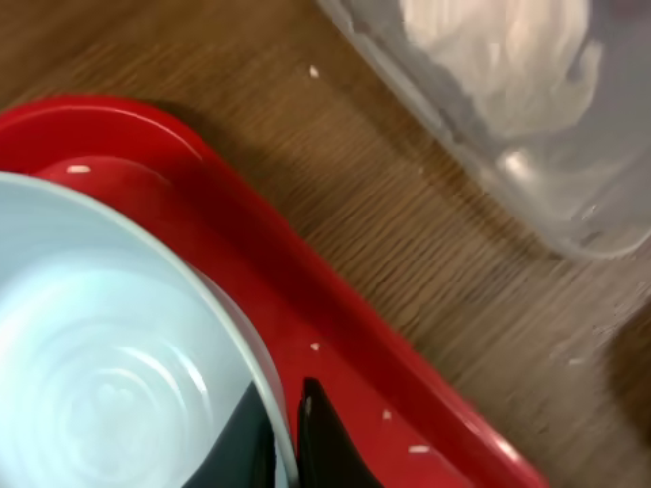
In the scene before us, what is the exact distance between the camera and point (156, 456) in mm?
126

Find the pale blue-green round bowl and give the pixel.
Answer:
(58, 366)

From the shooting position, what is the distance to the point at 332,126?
156mm

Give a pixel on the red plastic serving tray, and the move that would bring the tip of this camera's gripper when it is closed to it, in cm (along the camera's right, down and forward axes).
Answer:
(261, 258), offset (-1.2, -2.9, 4.6)

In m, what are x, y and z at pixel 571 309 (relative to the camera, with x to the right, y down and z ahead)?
(0.088, 0.024, 0.164)

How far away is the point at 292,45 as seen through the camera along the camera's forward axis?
0.514 ft

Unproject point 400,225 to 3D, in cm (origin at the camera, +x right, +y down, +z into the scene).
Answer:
(2.6, -0.6, 15.6)

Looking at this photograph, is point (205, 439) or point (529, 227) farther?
point (529, 227)

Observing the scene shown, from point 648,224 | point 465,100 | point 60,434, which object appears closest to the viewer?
point 60,434

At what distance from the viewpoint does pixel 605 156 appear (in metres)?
0.170

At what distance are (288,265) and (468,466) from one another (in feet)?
0.288

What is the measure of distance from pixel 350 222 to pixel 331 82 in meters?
0.051

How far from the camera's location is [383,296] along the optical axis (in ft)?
0.497

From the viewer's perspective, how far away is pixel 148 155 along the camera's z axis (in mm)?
137

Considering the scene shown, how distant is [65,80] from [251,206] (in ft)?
0.254

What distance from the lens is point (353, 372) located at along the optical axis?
0.144 m

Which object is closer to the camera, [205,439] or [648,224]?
[205,439]

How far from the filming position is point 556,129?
161 mm

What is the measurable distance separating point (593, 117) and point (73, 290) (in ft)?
0.632
